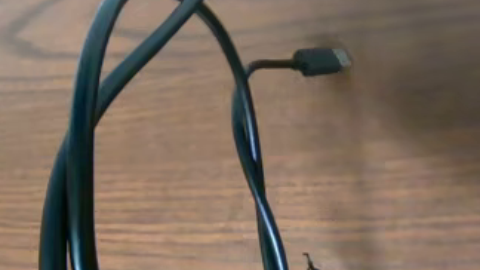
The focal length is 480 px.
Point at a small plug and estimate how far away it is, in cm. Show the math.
Location: (316, 60)
Endpoints: (295, 64), (348, 57)
Size in the image = √((348 − 295)² + (64 − 57)²) = 53 px
Real size ≈ 3.0 cm
Depth = focal length × real size ÷ size in the image = 480 × 3.0 ÷ 53 = 27.2 cm
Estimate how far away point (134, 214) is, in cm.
30.6
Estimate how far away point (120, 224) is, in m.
0.309
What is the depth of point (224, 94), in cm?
30.2
